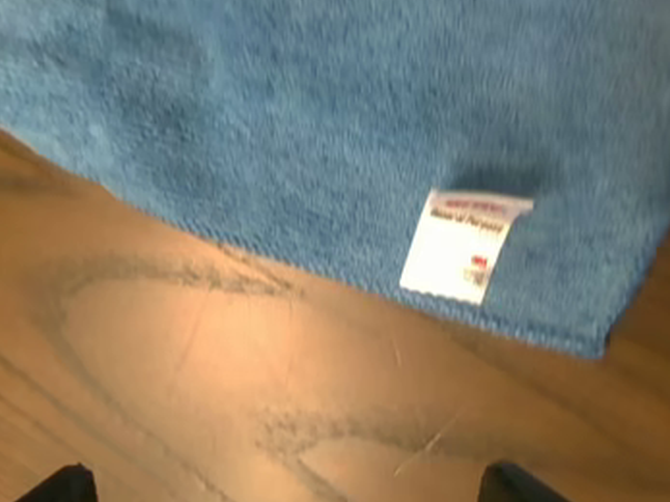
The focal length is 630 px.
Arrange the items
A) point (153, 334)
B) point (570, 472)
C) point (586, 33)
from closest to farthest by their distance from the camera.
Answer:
point (586, 33) → point (570, 472) → point (153, 334)

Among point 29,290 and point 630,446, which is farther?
point 29,290

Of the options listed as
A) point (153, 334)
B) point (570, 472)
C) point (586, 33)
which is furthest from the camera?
point (153, 334)

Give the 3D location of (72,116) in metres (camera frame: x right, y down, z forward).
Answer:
(-0.077, -0.039, 0.180)

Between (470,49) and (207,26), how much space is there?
0.225 feet

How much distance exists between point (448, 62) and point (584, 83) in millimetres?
30

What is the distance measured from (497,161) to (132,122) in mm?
100

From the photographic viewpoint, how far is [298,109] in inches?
6.52

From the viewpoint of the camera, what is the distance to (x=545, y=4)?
14.7 cm

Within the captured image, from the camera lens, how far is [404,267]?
167mm

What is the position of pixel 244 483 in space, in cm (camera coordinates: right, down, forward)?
(-2.9, 7.5, 19.7)

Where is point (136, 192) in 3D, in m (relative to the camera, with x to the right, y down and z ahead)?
(-0.059, -0.017, 0.182)

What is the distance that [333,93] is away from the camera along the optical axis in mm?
163

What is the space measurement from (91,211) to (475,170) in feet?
0.386

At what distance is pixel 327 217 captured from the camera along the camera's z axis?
0.170 meters

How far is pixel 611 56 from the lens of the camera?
0.145 meters

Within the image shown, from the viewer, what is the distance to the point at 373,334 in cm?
17.4

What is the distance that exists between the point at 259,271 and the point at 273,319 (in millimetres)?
15

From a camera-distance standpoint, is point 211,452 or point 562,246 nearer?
point 562,246

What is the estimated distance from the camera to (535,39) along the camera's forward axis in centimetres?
14.9

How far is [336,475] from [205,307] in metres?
0.064

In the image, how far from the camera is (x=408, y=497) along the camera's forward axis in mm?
181

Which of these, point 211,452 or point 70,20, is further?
point 211,452
